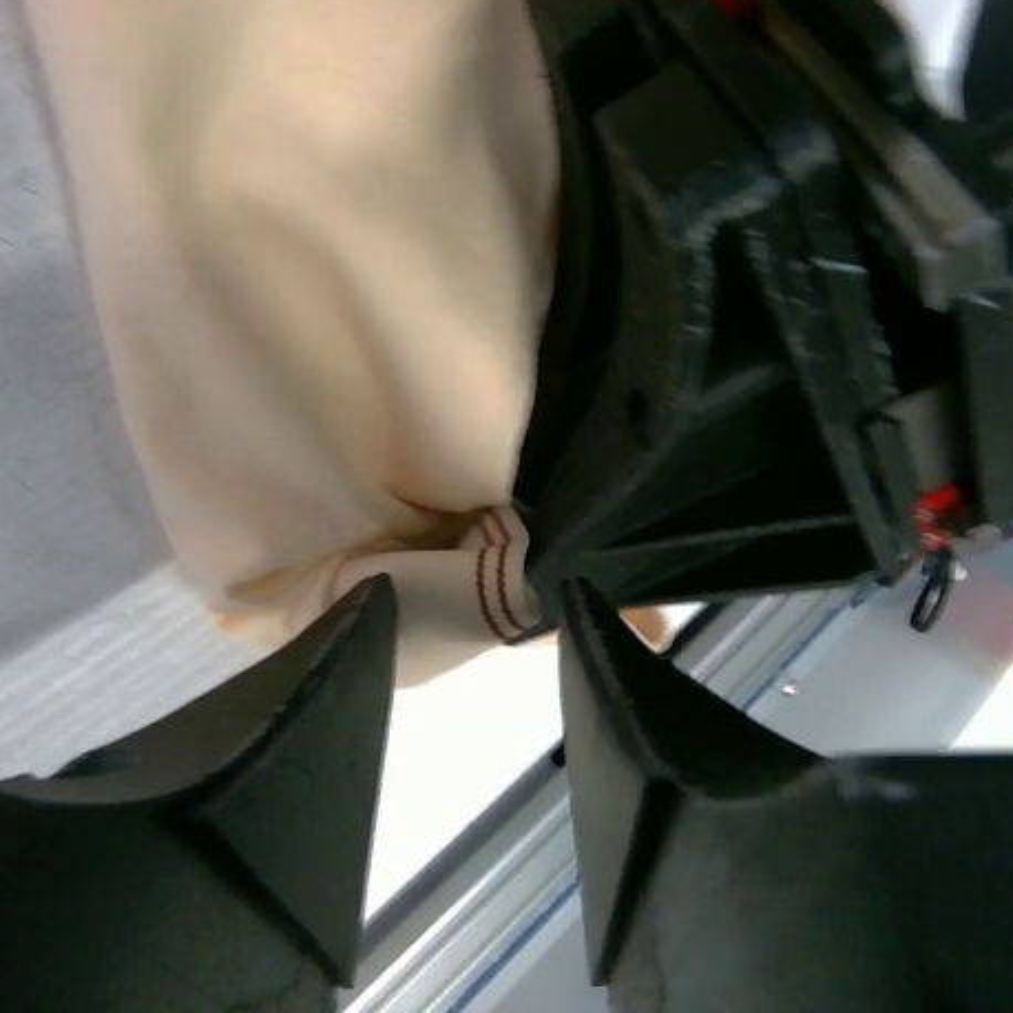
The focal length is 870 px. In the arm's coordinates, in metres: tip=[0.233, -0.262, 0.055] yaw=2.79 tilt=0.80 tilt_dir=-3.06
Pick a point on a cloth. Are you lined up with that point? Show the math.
Cloth: at (308, 144)
Where the gripper would land if it went straight down: (474, 589)
Offset right in the picture: about -0.006 m
Offset up in the picture: about 0.069 m
Picture right, in the arm's axes = (cos(yaw), sin(yaw)) = (cos(2.79), sin(2.79)) = (-0.939, 0.344)
Picture up, in the arm's axes = (-sin(yaw), cos(yaw)) = (-0.344, -0.939)
Move = offset right * picture right + offset up * picture up = -0.006 * (-0.939, 0.344) + 0.069 * (-0.344, -0.939) = (-0.018, -0.067) m
Goal = tip + move = (0.233, -0.262) + (-0.018, -0.067) = (0.215, -0.329) m
Length of the move = sqrt((-0.018)^2 + (-0.067)^2) = 0.069 m
Lined up (within 0.02 m)? 0.069 >= 0.02, so no
